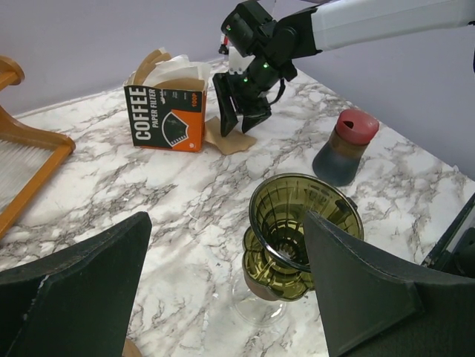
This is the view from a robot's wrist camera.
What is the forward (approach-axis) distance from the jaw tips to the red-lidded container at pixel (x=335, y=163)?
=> Approx. 30.0 cm
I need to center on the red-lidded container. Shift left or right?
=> Right
